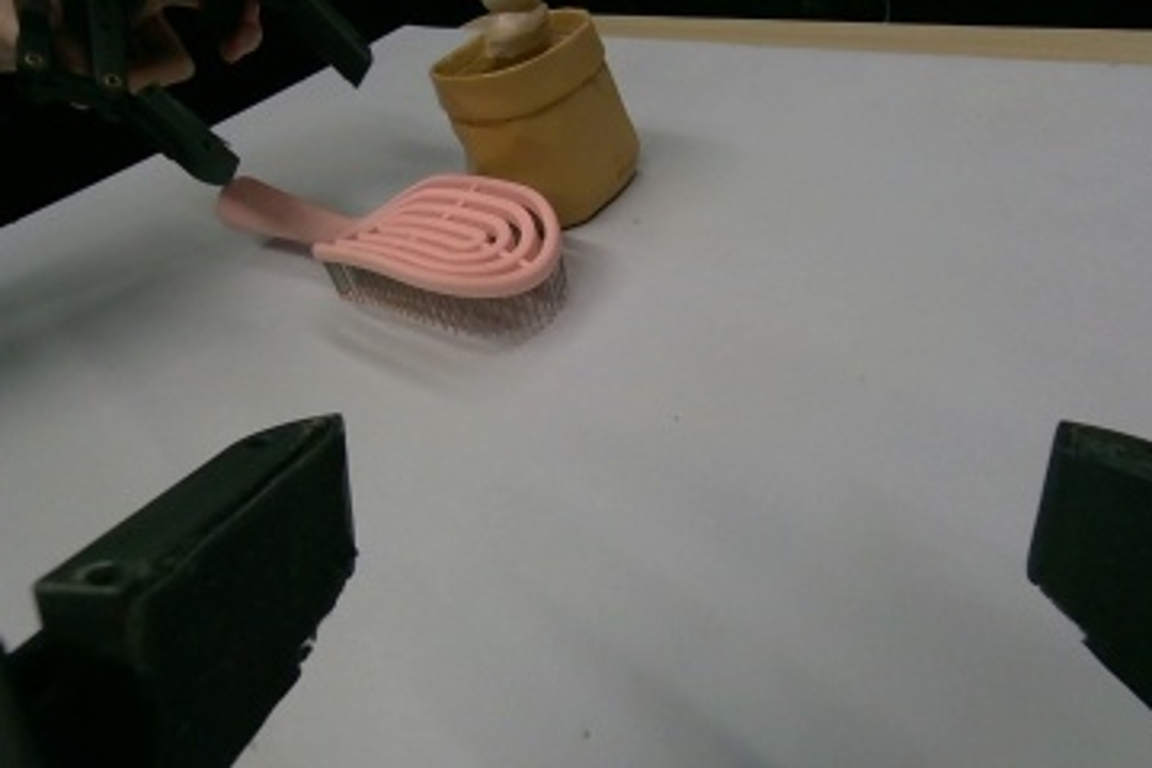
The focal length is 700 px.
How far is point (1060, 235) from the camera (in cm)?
25.1
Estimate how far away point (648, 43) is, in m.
0.49
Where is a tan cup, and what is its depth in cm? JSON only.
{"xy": [542, 129], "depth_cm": 29.5}
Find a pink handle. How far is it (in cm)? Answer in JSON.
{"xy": [260, 209], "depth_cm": 35.2}
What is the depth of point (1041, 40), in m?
0.41
